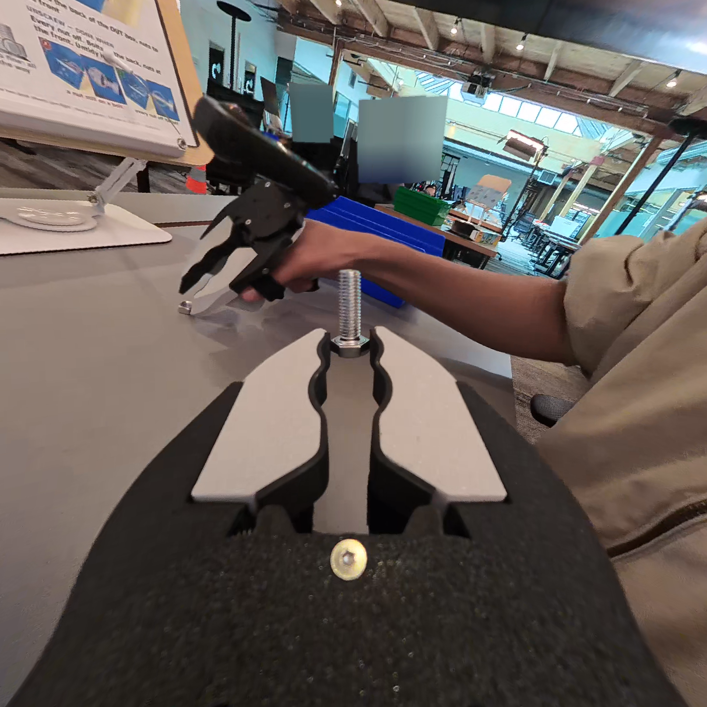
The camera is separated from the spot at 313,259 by 305 mm.
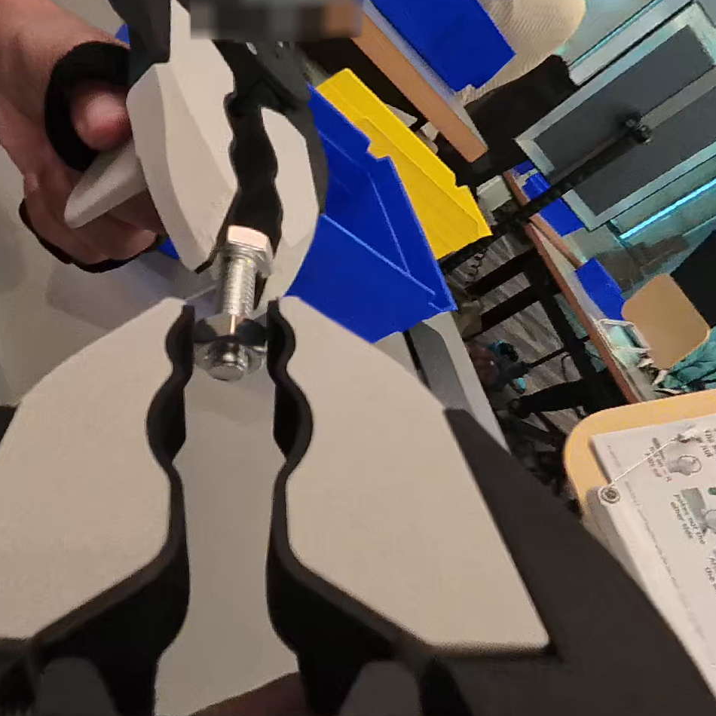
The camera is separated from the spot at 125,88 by 171 mm.
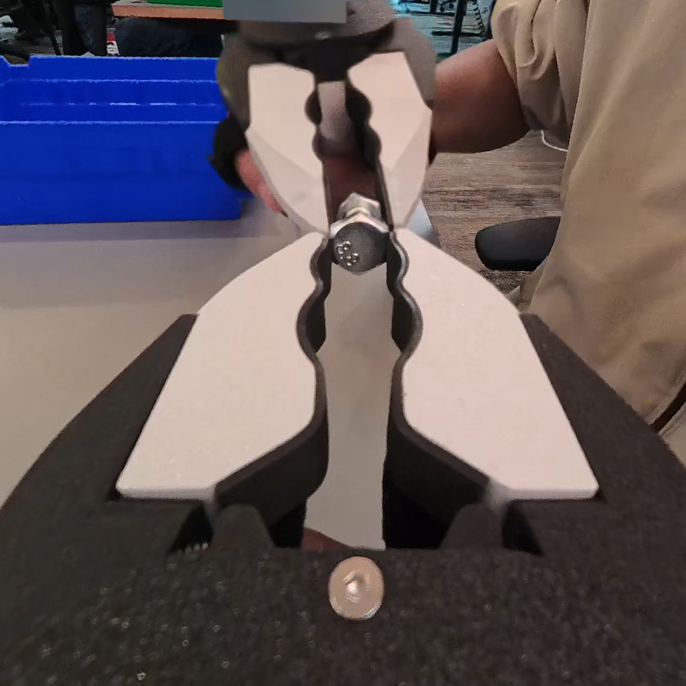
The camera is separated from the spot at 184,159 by 383 mm.
